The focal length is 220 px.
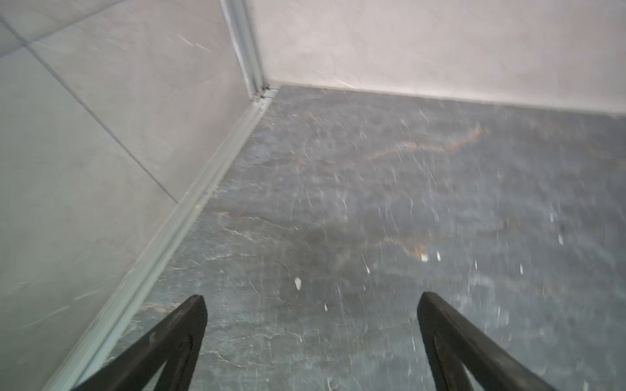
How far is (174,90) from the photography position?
0.313 metres

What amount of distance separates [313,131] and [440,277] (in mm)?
245

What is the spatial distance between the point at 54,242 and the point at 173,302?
0.436 ft

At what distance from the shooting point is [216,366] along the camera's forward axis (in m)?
0.183

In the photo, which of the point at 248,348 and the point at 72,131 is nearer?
the point at 248,348

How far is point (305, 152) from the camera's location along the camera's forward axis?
32.0cm

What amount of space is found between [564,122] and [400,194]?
0.271 metres

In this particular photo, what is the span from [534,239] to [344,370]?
222 millimetres

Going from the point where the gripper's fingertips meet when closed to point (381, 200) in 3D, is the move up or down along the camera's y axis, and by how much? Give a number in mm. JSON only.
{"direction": "up", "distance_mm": 35}

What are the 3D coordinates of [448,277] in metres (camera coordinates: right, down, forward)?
(0.129, 0.081, 0.208)

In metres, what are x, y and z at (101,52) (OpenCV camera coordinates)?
(-0.222, -0.131, 0.229)

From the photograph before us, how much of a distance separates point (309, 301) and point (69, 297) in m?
0.261

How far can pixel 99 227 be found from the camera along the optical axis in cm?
25.2

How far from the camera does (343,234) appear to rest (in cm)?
24.2

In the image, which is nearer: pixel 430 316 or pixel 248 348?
pixel 430 316

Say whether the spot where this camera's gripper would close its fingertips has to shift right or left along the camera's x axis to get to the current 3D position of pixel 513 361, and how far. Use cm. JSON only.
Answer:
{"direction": "right", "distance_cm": 4.9}

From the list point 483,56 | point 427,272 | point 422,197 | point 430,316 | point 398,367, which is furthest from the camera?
point 483,56

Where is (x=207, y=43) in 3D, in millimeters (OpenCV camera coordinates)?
(-172, -216, 356)

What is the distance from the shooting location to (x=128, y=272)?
0.947 ft

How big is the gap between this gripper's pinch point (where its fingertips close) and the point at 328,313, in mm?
120

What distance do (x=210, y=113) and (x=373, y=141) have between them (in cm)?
28.2

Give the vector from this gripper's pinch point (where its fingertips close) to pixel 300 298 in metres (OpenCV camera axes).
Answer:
(-0.011, 0.049, 0.114)

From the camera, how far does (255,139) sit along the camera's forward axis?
34.6cm

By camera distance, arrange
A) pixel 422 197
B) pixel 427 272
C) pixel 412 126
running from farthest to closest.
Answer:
1. pixel 412 126
2. pixel 422 197
3. pixel 427 272

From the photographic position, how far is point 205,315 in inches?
3.89

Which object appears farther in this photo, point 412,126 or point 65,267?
point 412,126

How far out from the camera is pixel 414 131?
325 millimetres
